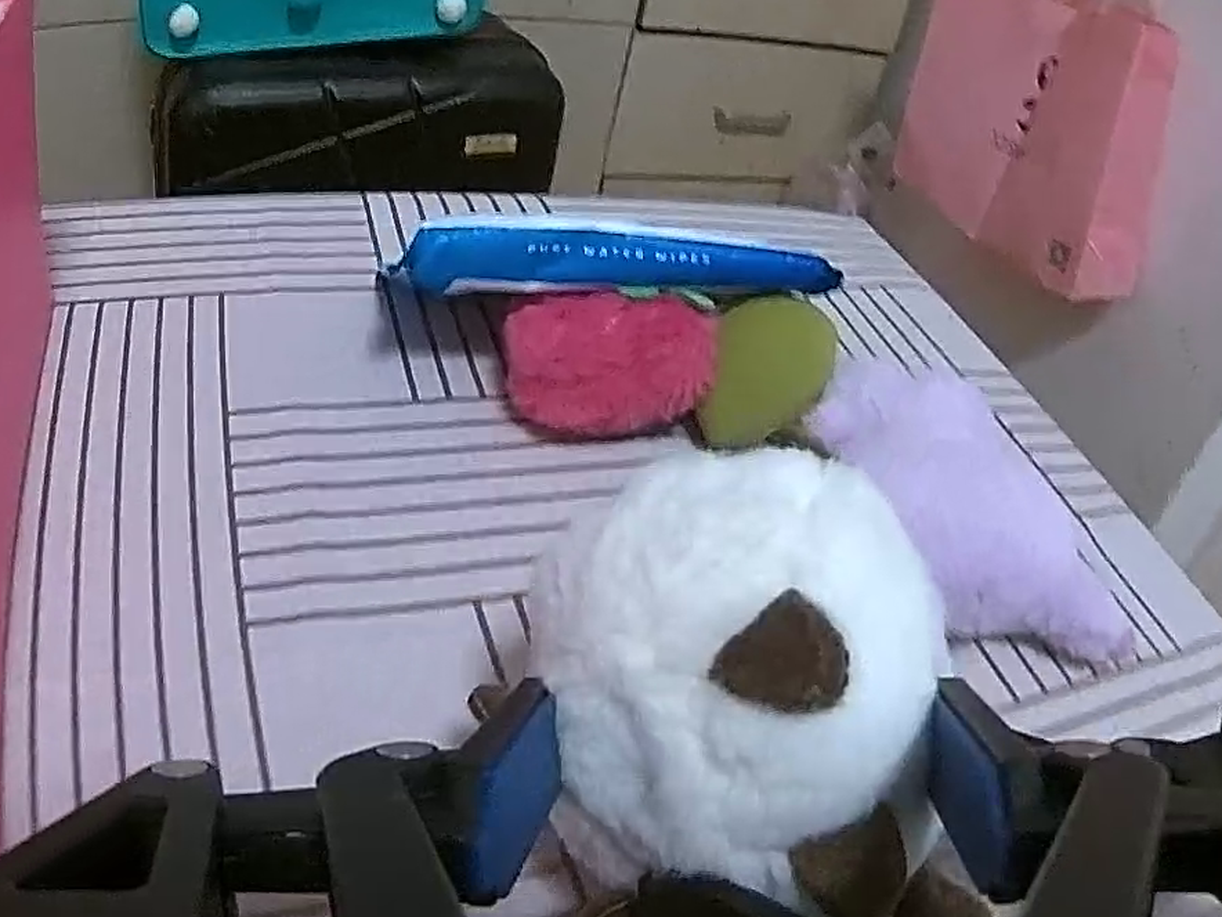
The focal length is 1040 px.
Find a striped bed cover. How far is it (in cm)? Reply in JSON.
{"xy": [170, 495], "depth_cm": 23.3}
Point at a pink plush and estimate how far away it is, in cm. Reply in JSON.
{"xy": [606, 364], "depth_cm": 27.8}
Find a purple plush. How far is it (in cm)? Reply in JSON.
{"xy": [979, 509], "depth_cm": 25.7}
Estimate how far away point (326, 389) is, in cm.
28.0
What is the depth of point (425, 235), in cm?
25.7
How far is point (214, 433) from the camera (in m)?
0.25
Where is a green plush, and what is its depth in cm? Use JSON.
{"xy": [772, 364], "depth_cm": 30.0}
